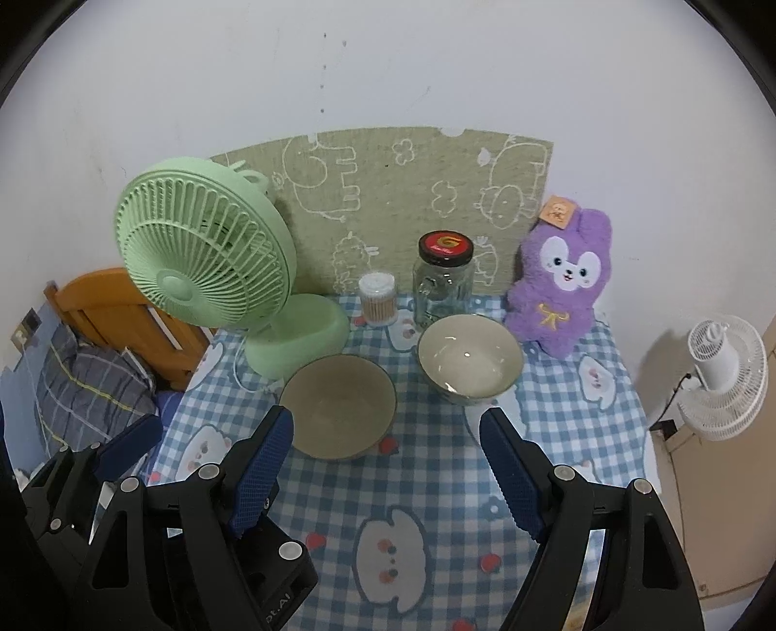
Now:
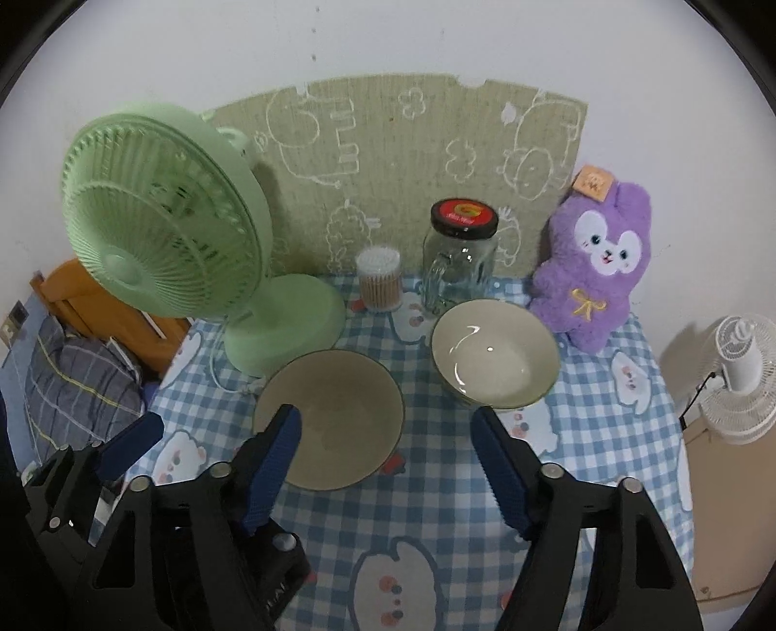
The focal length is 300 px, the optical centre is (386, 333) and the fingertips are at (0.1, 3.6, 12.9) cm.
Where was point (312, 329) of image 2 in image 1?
[321, 340]
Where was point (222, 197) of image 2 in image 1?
[257, 232]
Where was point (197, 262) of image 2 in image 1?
[239, 284]
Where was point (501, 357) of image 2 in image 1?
[476, 361]
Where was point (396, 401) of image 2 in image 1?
[390, 396]
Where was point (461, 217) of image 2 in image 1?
[443, 248]
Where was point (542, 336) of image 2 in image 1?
[510, 343]
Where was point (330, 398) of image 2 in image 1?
[338, 393]
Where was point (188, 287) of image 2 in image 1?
[231, 303]
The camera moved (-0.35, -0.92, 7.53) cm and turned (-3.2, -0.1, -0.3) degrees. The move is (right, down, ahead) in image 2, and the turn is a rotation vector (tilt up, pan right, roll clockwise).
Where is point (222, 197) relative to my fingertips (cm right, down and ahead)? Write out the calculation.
In image 1: (257, 232)
Lens distortion: too large to triangulate
Estimated depth ≈ 14.1 cm
Right of the camera ≈ -9.4 cm
Down from the camera ≈ -7.8 cm
Offset = (right, down, depth) - fingertips = (-9.4, -7.8, 14.1) - (0.1, 3.6, 12.9) = (-9.5, -11.4, 1.2) cm
Is that point where the fingertips would close? no
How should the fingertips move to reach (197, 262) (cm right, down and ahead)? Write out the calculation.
In image 1: (239, 284)
Lens distortion: too large to triangulate
Estimated depth ≈ 16.1 cm
Right of the camera ≈ -12.1 cm
Down from the camera ≈ -4.5 cm
Offset = (right, down, depth) - fingertips = (-12.1, -4.5, 16.1) - (0.1, 3.6, 12.9) = (-12.2, -8.1, 3.2) cm
Is that point where the fingertips would close? no
